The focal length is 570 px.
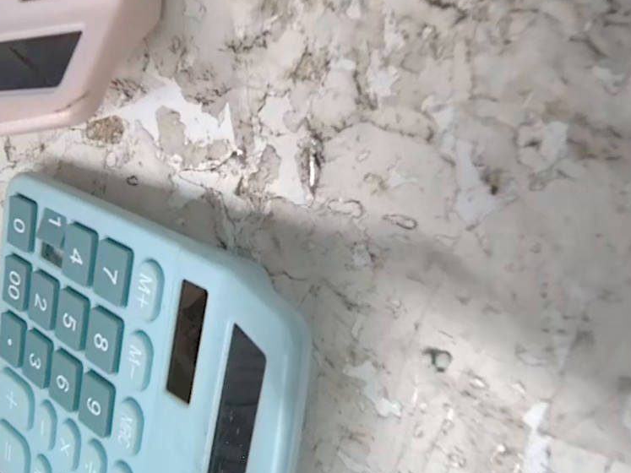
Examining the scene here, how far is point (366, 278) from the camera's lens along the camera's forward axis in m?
0.160

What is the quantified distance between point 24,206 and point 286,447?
0.383 feet

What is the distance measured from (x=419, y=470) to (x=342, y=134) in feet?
0.292

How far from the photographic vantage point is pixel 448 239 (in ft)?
0.492

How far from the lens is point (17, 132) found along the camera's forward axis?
0.480 feet

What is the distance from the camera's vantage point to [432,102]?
147 mm

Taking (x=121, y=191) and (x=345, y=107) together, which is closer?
(x=345, y=107)

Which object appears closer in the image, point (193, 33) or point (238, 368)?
point (238, 368)

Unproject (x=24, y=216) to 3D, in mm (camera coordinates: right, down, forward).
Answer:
(-98, -6, 181)

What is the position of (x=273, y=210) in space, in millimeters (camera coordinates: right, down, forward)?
(-13, -7, 168)

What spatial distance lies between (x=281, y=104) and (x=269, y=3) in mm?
26

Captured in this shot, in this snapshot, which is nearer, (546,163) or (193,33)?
(546,163)

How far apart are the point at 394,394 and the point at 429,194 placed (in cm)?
5.3

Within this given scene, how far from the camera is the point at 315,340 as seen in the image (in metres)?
0.169

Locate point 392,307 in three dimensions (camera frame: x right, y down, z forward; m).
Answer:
(0.020, 0.018, 0.158)

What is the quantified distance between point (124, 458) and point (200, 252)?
0.065 meters

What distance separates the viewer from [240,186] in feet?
0.562

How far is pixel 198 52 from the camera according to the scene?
17.0cm

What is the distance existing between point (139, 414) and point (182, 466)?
0.020 m

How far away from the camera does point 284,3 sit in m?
0.158

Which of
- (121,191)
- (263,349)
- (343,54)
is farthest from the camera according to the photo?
(121,191)

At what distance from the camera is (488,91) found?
14.1cm

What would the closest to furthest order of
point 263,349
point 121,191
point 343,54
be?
point 263,349
point 343,54
point 121,191
